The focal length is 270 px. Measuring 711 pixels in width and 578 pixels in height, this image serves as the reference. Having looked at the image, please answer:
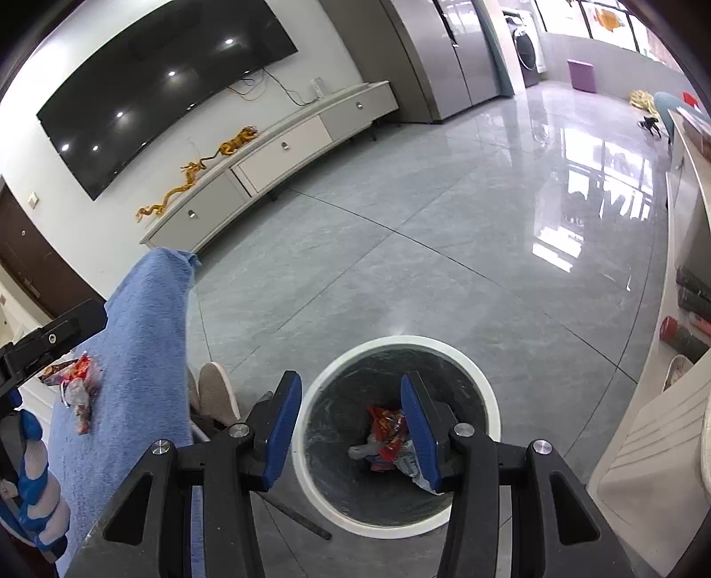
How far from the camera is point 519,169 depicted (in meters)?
0.878

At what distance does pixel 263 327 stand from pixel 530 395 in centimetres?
80.8

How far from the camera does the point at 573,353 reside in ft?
1.470

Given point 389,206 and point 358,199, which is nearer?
point 389,206

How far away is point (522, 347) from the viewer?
0.517 m

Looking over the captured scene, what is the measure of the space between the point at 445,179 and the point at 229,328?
3.486 feet

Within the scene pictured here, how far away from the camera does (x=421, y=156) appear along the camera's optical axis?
3.982 feet

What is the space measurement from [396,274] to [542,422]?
0.564 m

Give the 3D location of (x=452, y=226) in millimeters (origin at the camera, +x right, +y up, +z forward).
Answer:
(333, 275, 827)

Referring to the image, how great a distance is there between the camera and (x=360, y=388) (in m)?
0.399

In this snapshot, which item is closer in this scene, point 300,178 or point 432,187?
point 432,187

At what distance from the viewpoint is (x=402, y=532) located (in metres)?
0.204

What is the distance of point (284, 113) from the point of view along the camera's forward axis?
141.9 centimetres

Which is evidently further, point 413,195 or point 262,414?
point 413,195

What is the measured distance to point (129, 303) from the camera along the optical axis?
1.040ft

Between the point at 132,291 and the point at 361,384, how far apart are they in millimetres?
401

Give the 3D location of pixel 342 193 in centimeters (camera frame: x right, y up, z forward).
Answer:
(-4.2, 57.1, 125.7)

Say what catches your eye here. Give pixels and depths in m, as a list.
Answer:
- blue towel (145, 338): 0.241 m
